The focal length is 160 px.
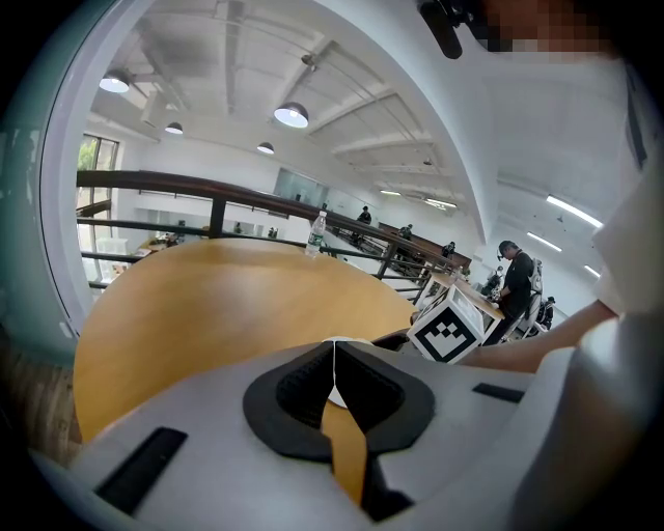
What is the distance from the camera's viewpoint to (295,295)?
44.6 centimetres

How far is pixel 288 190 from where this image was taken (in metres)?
5.982

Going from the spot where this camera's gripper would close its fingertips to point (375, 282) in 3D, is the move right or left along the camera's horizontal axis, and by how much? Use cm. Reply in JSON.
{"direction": "right", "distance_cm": 20.4}

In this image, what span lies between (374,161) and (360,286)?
6.379 m

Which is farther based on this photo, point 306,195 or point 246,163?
point 306,195

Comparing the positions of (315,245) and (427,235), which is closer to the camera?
(315,245)

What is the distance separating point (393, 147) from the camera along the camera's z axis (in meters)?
3.981

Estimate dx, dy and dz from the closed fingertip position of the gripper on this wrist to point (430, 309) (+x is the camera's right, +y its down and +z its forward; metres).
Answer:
(0.111, 0.003, 0.061)

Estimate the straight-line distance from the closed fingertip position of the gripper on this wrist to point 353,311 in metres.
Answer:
0.375

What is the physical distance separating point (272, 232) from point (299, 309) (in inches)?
234.85

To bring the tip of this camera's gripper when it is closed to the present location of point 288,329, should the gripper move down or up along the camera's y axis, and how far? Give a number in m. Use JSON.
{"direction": "down", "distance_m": 0.089}

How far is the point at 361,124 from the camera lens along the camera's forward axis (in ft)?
11.877

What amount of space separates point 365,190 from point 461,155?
5.394 meters

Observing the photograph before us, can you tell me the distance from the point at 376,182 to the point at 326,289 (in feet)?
23.253

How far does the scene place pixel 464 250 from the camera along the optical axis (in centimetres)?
501.4

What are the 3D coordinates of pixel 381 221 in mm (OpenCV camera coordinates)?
(2087, -1831, 6485)

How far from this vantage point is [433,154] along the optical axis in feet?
10.558

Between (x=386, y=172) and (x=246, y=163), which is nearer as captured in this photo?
(x=246, y=163)

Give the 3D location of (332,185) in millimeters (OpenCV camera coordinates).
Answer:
(-12, -3484, 6515)

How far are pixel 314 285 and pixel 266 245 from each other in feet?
1.219

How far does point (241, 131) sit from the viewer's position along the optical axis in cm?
398.7

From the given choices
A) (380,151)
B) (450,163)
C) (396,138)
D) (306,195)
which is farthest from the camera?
(306,195)

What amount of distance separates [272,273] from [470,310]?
52.2 centimetres

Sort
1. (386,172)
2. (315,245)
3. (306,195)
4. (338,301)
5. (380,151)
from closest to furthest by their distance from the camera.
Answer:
(338,301)
(315,245)
(380,151)
(386,172)
(306,195)

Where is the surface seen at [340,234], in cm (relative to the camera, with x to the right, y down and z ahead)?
(29.3, -106.0, 567.6)

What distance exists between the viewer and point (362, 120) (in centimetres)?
341.1

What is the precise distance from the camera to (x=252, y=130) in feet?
13.618
